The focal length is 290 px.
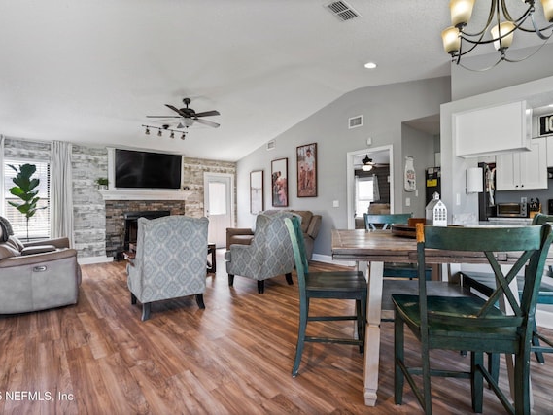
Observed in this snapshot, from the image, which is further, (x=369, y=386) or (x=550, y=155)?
(x=550, y=155)

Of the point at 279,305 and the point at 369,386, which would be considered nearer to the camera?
the point at 369,386

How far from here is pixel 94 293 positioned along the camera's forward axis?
3.81 metres

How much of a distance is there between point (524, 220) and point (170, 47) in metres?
4.86

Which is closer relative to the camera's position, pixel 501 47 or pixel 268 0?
pixel 501 47

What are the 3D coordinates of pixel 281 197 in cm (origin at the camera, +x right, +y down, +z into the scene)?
(11, -22, 659)

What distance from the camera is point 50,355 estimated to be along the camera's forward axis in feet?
7.18

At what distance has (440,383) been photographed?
1.82 meters

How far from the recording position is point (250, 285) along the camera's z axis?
408 cm

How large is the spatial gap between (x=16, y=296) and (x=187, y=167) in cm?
484

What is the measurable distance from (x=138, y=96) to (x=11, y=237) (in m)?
2.52

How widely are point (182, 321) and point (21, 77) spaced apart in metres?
3.53

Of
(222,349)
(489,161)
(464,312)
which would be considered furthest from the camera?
(489,161)

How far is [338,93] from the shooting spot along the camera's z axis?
17.1ft

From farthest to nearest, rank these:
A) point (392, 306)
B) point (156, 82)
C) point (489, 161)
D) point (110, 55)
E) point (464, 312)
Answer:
1. point (489, 161)
2. point (156, 82)
3. point (110, 55)
4. point (392, 306)
5. point (464, 312)

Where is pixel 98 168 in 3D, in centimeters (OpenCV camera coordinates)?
(-378, -83, 613)

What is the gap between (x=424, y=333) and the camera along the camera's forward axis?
1278mm

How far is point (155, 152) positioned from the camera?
6808 mm

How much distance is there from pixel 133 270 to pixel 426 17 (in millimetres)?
3823

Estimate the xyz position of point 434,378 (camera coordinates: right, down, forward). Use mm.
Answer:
(1028, 1110, 1869)

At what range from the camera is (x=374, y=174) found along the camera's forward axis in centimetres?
844

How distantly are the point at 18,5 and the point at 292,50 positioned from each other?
8.51 ft

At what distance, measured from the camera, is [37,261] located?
304 cm
